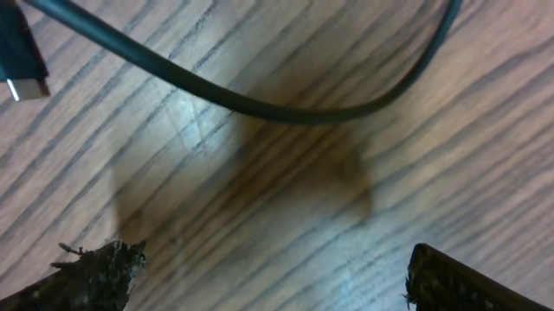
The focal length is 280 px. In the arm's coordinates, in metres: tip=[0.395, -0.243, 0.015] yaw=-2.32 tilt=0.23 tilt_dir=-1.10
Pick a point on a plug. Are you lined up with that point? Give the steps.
Plug: at (23, 72)
Going straight down, the gripper lands at: (270, 229)
Offset right in the image: about -0.084 m
Offset up in the image: about 0.061 m
Image right, in the arm's axes = (cos(yaw), sin(yaw)) = (cos(-2.32), sin(-2.32)) = (-0.681, -0.732)
Image up, in the arm's axes = (-sin(yaw), cos(yaw)) = (0.732, -0.681)
Move = offset right * image right + offset up * image up = -0.084 * (-0.681, -0.732) + 0.061 * (0.732, -0.681) = (0.102, 0.020) m
Goal = tip + move = (0.395, -0.243) + (0.102, 0.020) = (0.497, -0.223) m
Distance to move = sqrt(0.102^2 + 0.020^2) = 0.104 m
Lined up (within 0.02 m)? 0.104 >= 0.02, so no
